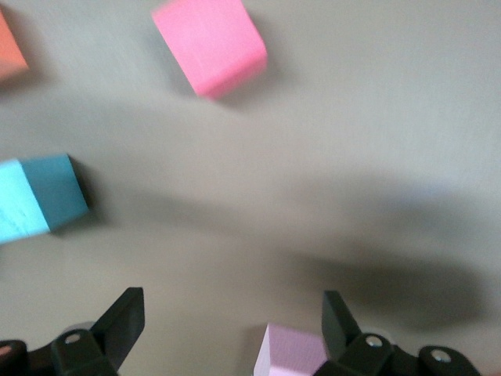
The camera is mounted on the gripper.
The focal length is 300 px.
Question: Does the end effector have to travel left to line up with the light blue cube? (Y/N)
Answer: Y

Question: Relative to the gripper, where exactly is the pink block located at (211, 35): left/right, above/below, ahead/behind? Give it in metres. Tell me briefly.
Answer: Roughly 0.019 m to the left, 0.166 m up and 0.061 m forward.

Question: For the tool to point directly at the orange block located at (12, 63), does it move up or down in the camera picture? Tell me briefly.
Answer: Up from the camera's view.

Question: Which way should I jog the tool to line it up with the orange block located at (12, 63), left or right? Tell me briefly.
Answer: left

